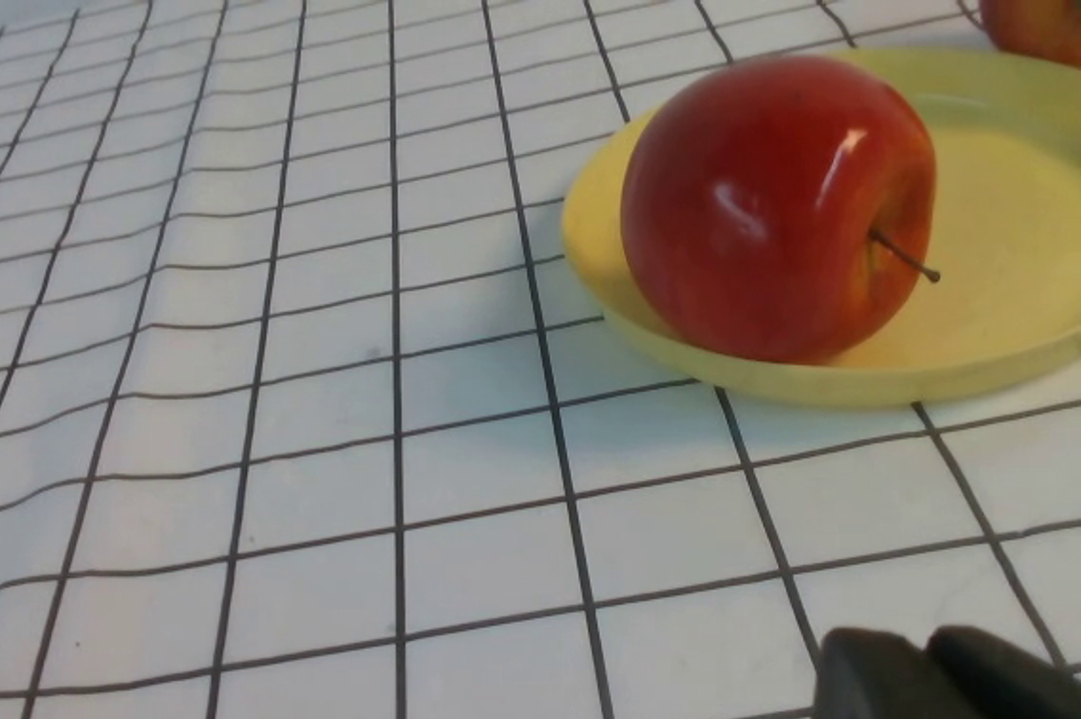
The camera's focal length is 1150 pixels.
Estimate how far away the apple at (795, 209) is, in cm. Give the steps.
Physical size ≈ 8.3 cm
Opposite edges: (621, 209), (931, 209)
Apparent size = 931 - 621 = 310 px
Distance from the camera = focal length × physical size / apparent size = 1150 × 8.3 / 310 = 30.8 cm
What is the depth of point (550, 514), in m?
0.313
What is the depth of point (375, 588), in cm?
30.6
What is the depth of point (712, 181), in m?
0.290
